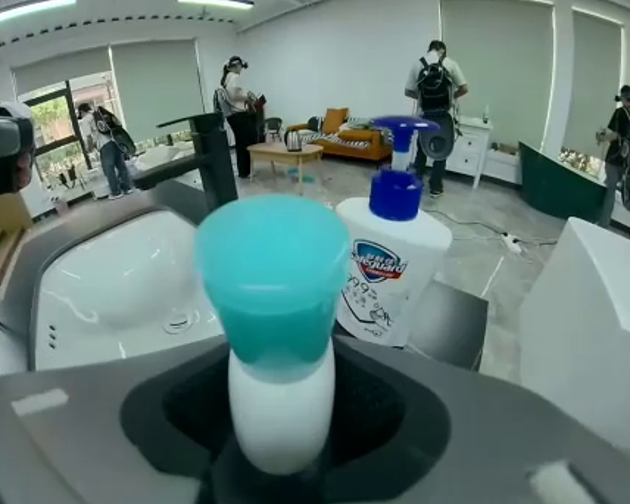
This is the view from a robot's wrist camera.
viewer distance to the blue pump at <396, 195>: 12 cm.
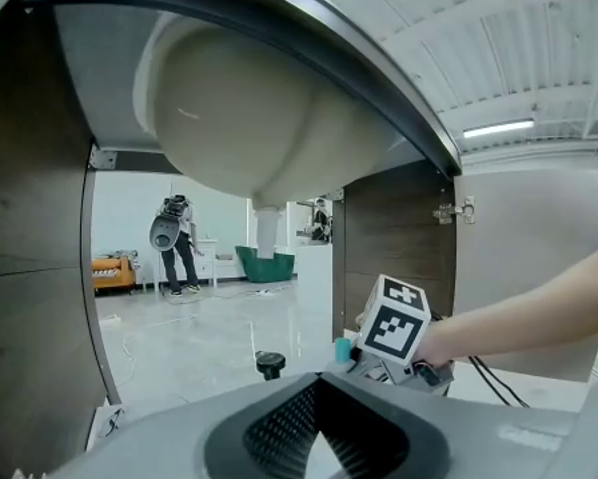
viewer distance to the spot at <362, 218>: 68 cm.
